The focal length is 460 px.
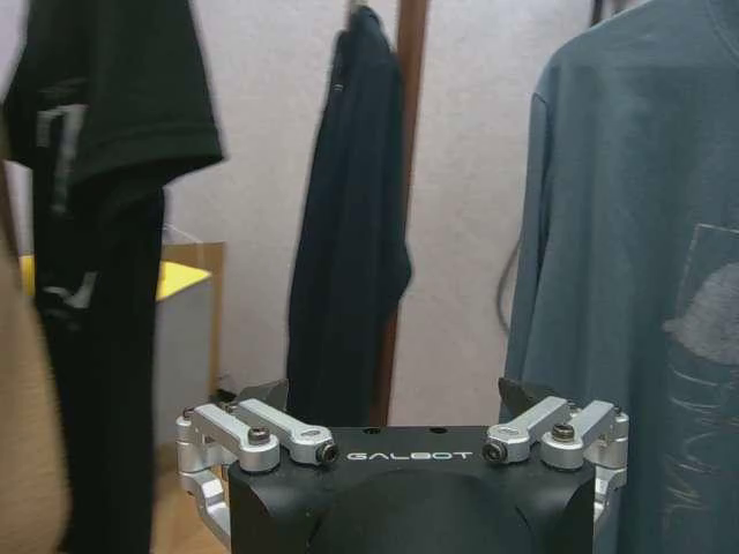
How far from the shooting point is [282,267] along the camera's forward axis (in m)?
1.583

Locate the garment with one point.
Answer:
(647, 290)
